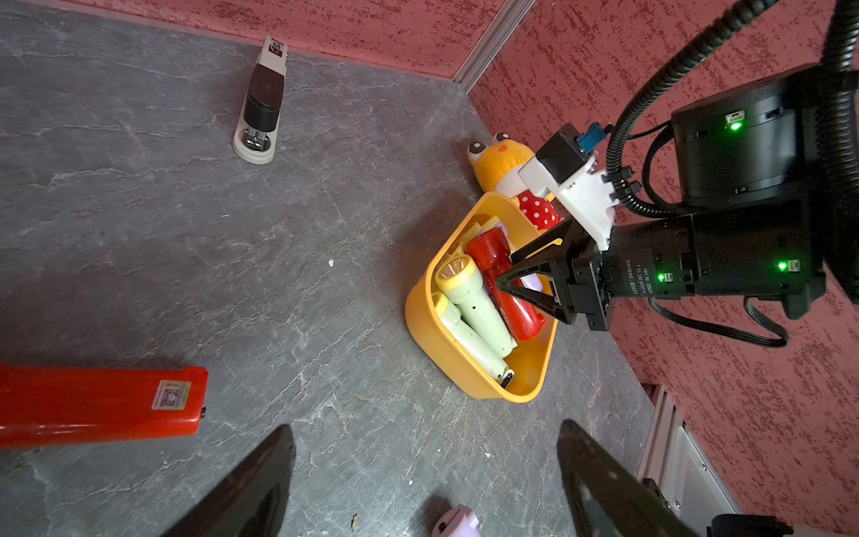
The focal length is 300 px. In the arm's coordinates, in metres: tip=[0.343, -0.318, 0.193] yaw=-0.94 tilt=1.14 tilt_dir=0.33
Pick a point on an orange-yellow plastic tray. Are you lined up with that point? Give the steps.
Orange-yellow plastic tray: at (526, 360)
Spot straight below the gripper: (292, 460)
Gap right in the picture ≈ 0.222 m
Gap up in the picture ≈ 0.094 m
Picture right, in the arm's axes = (cos(yaw), sin(yaw)) = (cos(-0.94), sin(-0.94)) = (0.590, -0.808)
Picture up, in the arm's axes = (-sin(yaw), cos(yaw)) = (0.808, 0.590)
Move = gap right * picture right + gap up * picture up = 0.222 * (0.590, -0.808) + 0.094 * (0.808, 0.590) = (0.207, -0.124) m
Goal = tip + move = (0.343, -0.318) + (0.207, -0.124) = (0.550, -0.442) m
Length of the move = sqrt(0.207^2 + (-0.124)^2) = 0.241 m
Lined up (within 0.02 m)? 0.241 >= 0.02, so no
